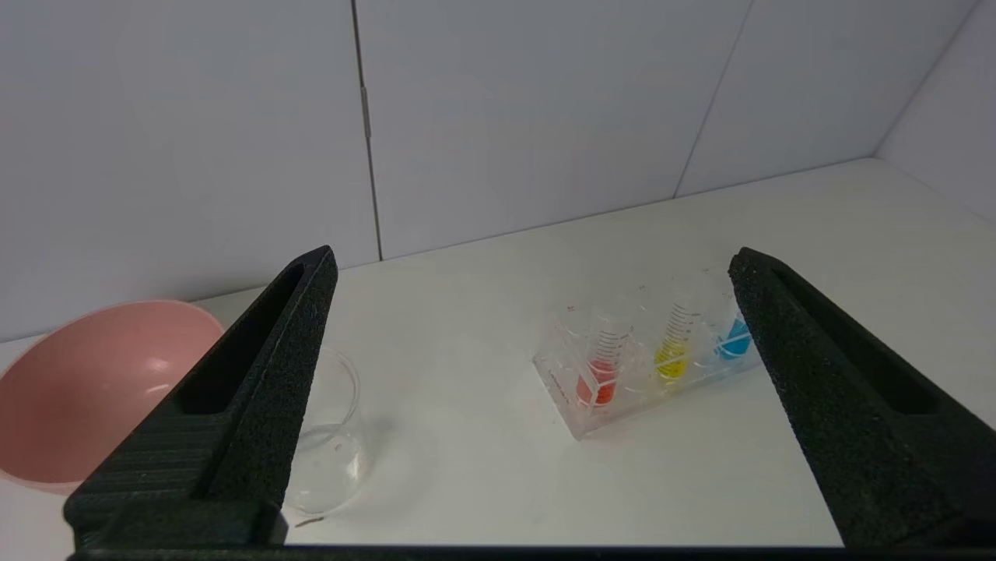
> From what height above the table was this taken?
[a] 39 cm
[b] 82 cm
[a] 39 cm
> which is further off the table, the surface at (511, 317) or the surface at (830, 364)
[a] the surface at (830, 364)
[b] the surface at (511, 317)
[a] the surface at (830, 364)
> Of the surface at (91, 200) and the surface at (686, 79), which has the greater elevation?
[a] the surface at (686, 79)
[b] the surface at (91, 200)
[a] the surface at (686, 79)
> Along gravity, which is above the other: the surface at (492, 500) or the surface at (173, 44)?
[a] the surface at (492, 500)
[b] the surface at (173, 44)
[b] the surface at (173, 44)
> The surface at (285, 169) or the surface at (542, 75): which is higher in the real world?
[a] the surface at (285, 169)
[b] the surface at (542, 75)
[b] the surface at (542, 75)
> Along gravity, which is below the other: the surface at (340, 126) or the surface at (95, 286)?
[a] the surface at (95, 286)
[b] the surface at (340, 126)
[a] the surface at (95, 286)
